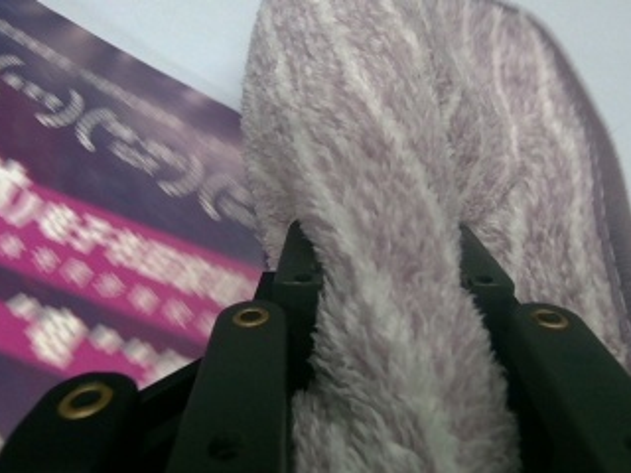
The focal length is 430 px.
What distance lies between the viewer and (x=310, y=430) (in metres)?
0.071

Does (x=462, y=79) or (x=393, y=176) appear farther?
(x=462, y=79)

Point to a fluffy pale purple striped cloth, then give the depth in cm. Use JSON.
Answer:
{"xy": [417, 198], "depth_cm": 8.7}

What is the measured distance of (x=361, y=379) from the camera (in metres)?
0.070

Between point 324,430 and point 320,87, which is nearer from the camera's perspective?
point 324,430

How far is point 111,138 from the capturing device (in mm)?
132

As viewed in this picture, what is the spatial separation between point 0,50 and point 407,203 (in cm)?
13.8

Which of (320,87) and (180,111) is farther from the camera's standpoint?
(180,111)

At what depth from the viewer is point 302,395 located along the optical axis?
0.076 metres

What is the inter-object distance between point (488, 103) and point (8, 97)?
0.146m

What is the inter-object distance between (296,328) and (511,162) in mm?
83

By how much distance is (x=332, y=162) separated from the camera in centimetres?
9.1

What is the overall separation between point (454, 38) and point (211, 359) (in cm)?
13.2

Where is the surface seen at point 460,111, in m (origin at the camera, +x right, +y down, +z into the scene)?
(0.042, -0.036, 0.121)

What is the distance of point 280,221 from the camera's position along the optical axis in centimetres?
10.1

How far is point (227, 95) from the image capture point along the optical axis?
0.152m

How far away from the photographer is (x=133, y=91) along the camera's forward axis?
0.455 feet

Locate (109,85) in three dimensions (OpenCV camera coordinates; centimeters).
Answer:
(-6.5, -4.8, 13.9)
